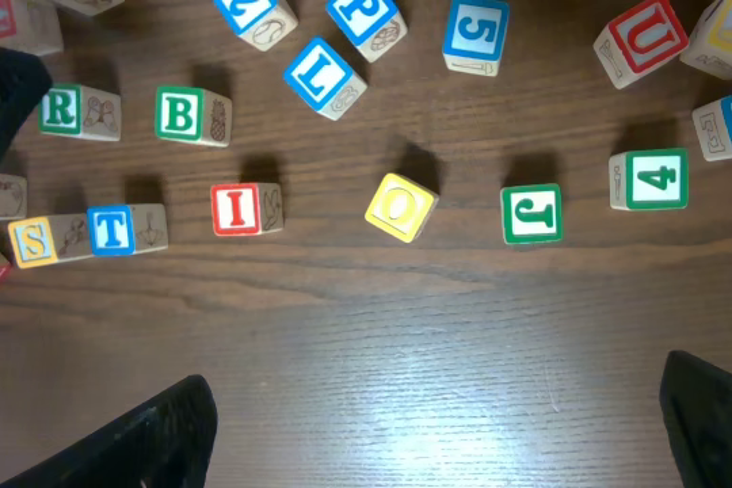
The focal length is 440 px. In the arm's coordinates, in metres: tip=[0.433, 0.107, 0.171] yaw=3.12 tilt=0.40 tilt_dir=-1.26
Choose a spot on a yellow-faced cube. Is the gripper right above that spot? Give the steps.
Yellow-faced cube: pixel (403, 204)
Spot straight below the gripper: (465, 284)
Error right in the image ≈ -0.033 m
Error up in the image ≈ 0.048 m
Image right, in the arm's axes = (cos(yaw), sin(yaw)) = (cos(3.12), sin(3.12)) = (-1.000, 0.022)
Image up, in the arm's axes = (-sin(yaw), cos(yaw)) = (-0.022, -1.000)
Move = error right * image right + error up * image up = -0.033 * (-1.000, 0.022) + 0.048 * (-0.022, -1.000) = (0.032, -0.049) m
Target = tip + move = (0.433, 0.107) + (0.032, -0.049) = (0.465, 0.058) m
Distance to move = sqrt(0.032^2 + (-0.049)^2) = 0.059 m
Lined up (within 0.02 m)? 0.059 >= 0.02, so no
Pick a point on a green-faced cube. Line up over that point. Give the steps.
Green-faced cube: pixel (647, 171)
Spot straight below the gripper: (465, 284)
Error right in the image ≈ 0.093 m
Error up in the image ≈ 0.065 m
Image right, in the arm's axes = (cos(yaw), sin(yaw)) = (cos(3.12), sin(3.12)) = (-1.000, 0.022)
Image up, in the arm's axes = (-sin(yaw), cos(yaw)) = (-0.022, -1.000)
Move = error right * image right + error up * image up = 0.093 * (-1.000, 0.022) + 0.065 * (-0.022, -1.000) = (-0.094, -0.063) m
Target = tip + move = (0.433, 0.107) + (-0.094, -0.063) = (0.339, 0.044) m
Distance to move = sqrt((-0.094)^2 + (-0.063)^2) = 0.113 m
Lined up already (within 0.02 m)? 0.113 >= 0.02, so no
